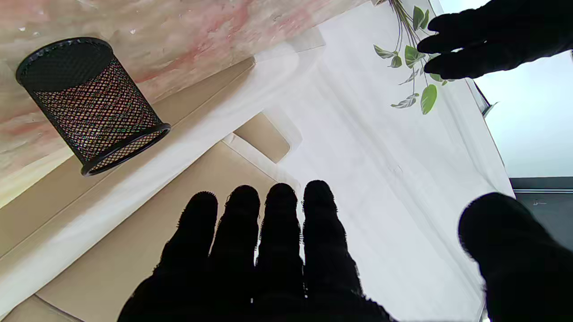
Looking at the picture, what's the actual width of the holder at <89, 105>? My estimate is 80 millimetres.
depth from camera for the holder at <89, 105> Maybe 212 millimetres.
